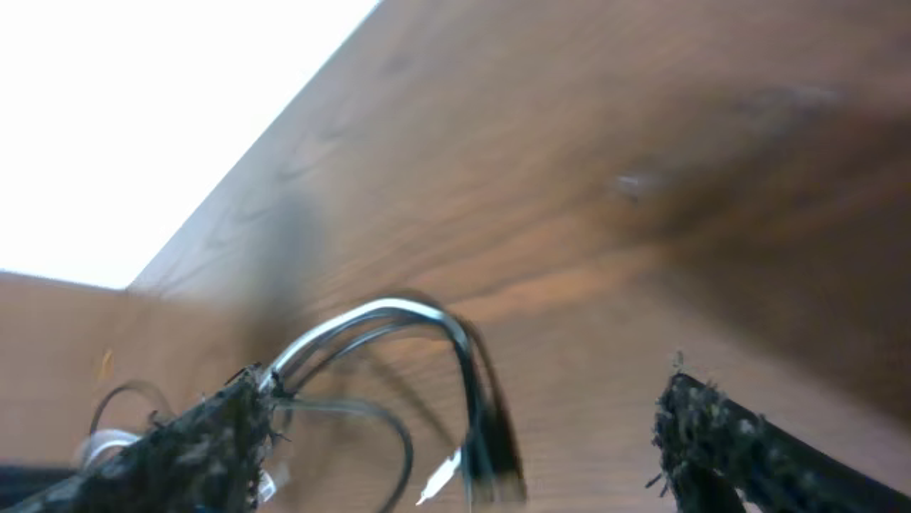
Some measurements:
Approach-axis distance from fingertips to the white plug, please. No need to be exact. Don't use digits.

ten centimetres

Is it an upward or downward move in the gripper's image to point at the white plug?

down

